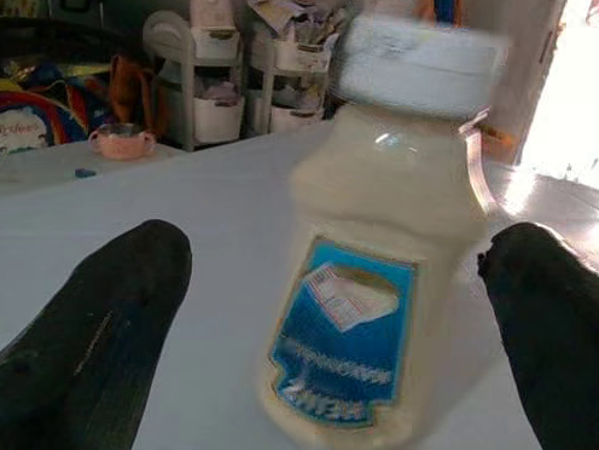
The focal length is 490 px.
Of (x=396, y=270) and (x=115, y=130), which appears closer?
(x=396, y=270)

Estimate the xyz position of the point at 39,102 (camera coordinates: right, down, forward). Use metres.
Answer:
(-0.667, -0.314, 1.255)

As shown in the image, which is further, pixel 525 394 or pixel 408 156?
pixel 408 156

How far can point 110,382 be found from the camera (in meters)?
0.066

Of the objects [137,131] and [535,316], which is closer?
[535,316]

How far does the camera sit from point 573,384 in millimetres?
73

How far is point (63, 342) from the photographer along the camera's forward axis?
0.208ft

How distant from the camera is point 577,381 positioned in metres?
0.073

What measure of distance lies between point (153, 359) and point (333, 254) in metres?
0.080

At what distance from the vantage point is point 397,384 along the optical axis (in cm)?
16.5

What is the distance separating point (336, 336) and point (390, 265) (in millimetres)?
31

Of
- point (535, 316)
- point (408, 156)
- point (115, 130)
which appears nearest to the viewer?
point (535, 316)

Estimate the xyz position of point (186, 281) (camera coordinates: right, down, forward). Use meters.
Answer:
(-0.023, 0.012, 0.101)

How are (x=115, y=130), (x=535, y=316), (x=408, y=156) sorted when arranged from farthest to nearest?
(x=115, y=130) → (x=408, y=156) → (x=535, y=316)

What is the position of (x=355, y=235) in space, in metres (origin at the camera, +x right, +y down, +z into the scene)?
(0.017, 0.003, 0.152)

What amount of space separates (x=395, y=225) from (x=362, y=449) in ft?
0.279

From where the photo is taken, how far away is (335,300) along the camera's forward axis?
0.516ft

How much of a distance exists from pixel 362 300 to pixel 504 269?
6.4 centimetres

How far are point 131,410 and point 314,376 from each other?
0.337ft

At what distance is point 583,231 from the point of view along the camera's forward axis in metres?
0.454

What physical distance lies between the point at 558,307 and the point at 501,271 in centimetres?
1.7

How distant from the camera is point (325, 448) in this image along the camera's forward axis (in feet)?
0.579

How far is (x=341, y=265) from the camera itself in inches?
6.09
